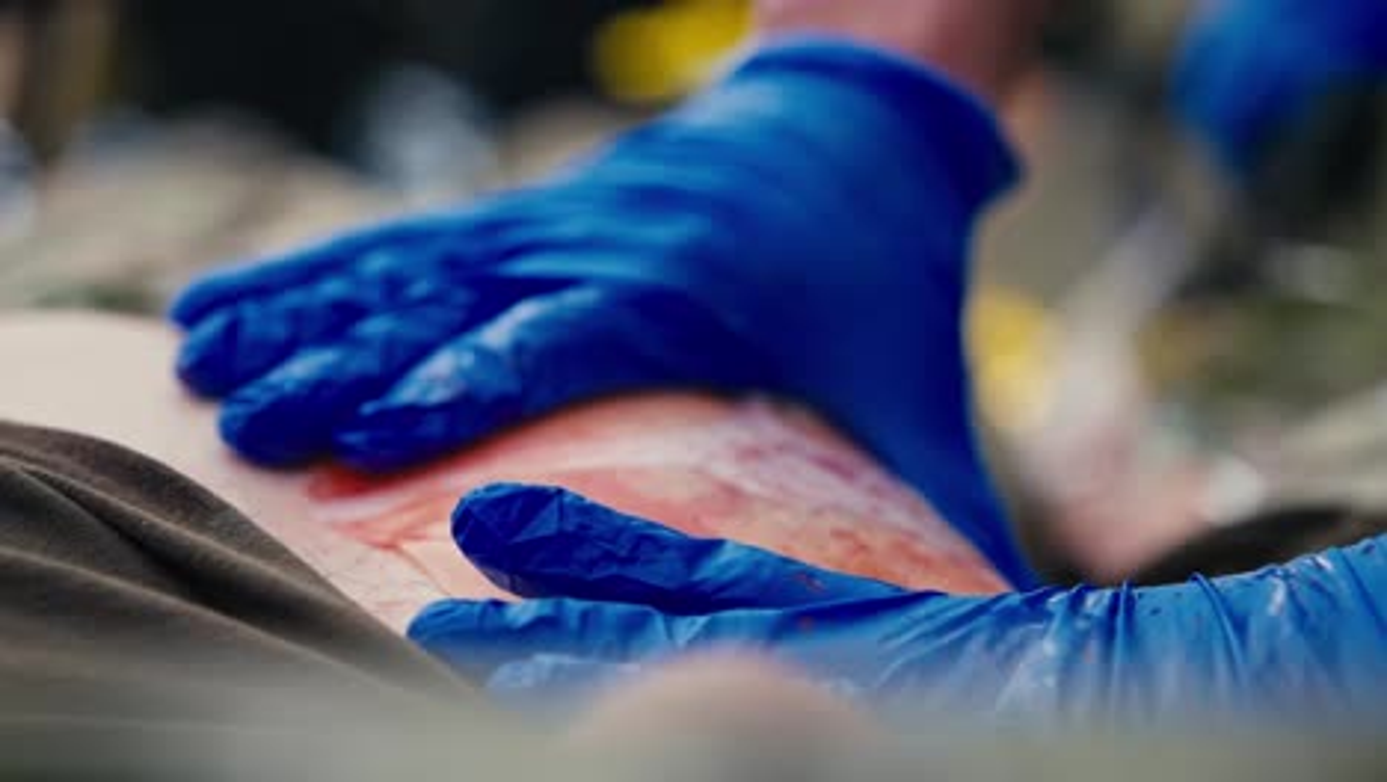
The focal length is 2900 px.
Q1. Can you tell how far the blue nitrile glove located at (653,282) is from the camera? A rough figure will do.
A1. Looks like 0.59 m.

